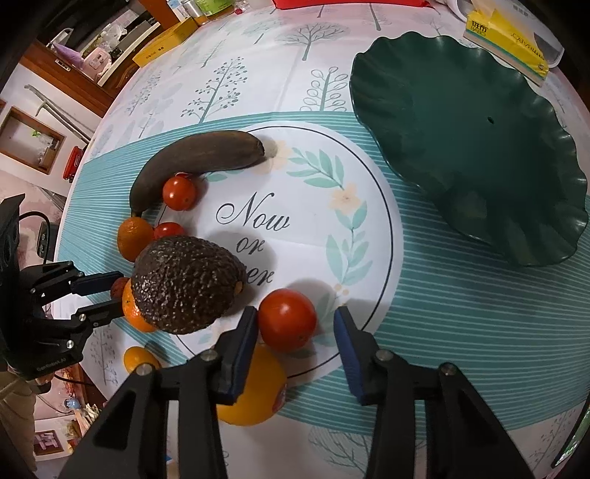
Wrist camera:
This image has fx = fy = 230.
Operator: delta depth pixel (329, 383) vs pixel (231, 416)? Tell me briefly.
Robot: by 3 cm
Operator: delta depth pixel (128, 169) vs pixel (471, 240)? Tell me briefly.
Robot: by 11 cm
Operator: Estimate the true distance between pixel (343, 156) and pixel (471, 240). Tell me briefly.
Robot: Approximately 10 cm.
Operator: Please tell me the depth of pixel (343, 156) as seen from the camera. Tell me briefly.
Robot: 14 cm, roughly.
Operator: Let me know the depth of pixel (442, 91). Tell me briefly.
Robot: The camera is 12 cm from pixel (442, 91).
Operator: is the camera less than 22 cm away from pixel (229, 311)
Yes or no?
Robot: Yes.
